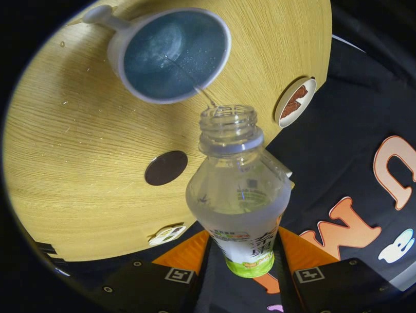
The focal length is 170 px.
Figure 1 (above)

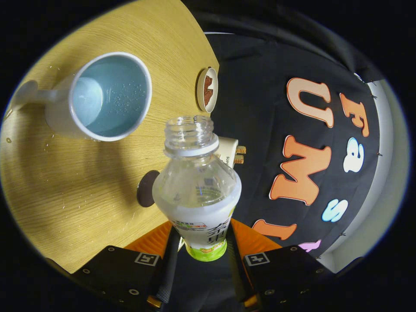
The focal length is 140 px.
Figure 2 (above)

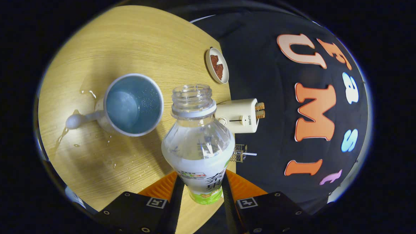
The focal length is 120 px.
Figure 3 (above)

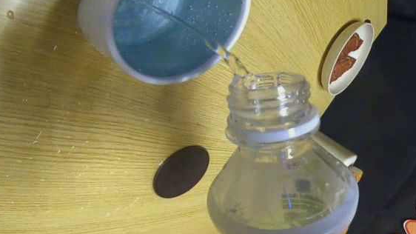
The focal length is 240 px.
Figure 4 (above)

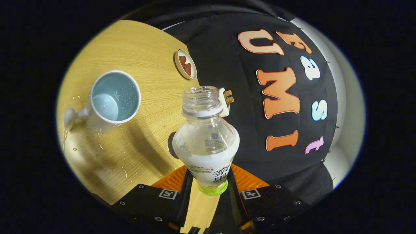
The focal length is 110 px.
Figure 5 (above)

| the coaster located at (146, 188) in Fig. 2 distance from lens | 33.1 centimetres |
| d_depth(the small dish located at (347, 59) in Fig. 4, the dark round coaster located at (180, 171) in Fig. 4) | 10.1 centimetres |
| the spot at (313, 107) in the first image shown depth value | 58.8 centimetres |
